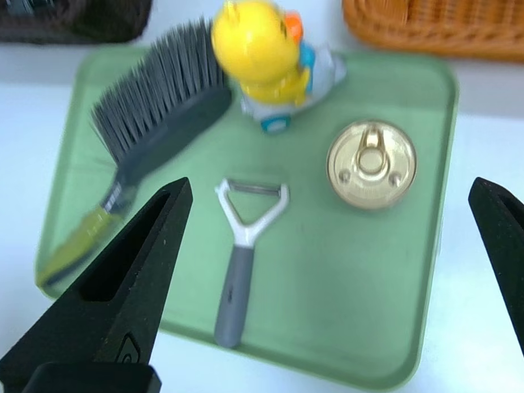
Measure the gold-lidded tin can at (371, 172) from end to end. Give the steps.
True size: about 6.7 cm
Endpoints: (371, 120), (371, 209)
Apparent size = 209 - 120 = 89 px
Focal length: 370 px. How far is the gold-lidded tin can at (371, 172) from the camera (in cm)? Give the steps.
Depth = focal length * true size / apparent size = 370 * 6.7 / 89 = 27.9 cm
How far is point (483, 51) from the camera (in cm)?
24.3
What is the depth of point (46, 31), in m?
0.35
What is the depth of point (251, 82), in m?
0.25
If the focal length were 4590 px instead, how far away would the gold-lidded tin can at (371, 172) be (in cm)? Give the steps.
Depth = focal length * true size / apparent size = 4590 * 6.7 / 89 = 345.5 cm
